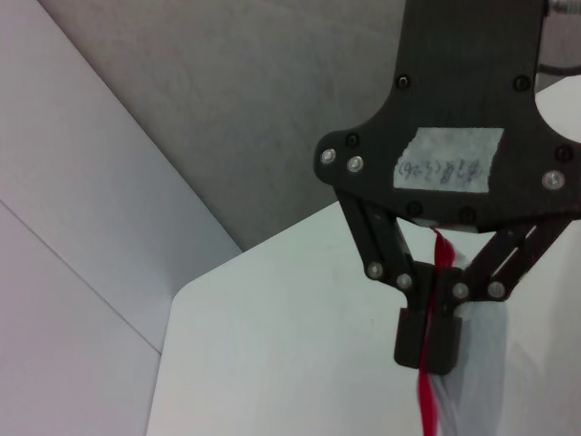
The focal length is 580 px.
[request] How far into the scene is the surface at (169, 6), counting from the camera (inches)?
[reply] 34.2 in
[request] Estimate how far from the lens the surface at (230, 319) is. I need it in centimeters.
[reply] 67.4 cm
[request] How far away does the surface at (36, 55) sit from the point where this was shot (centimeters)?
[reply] 77.8 cm
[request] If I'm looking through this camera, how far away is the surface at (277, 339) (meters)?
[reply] 0.599 m
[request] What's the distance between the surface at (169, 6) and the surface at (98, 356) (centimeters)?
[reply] 53.0 cm
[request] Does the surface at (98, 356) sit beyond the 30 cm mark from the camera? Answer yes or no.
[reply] Yes
